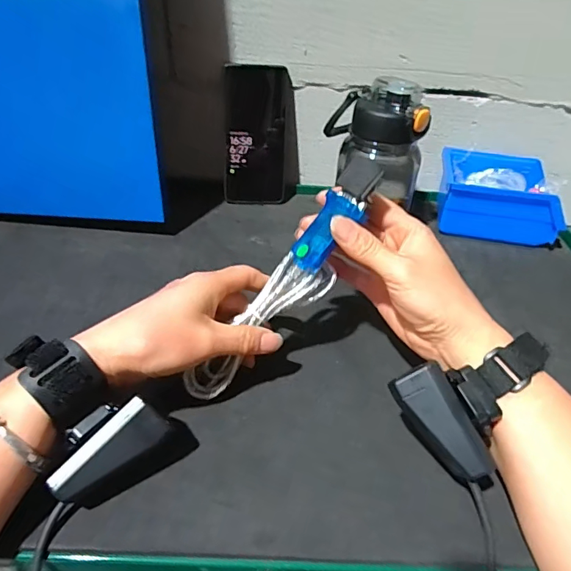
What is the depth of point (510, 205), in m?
0.538
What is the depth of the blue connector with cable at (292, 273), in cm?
34.4
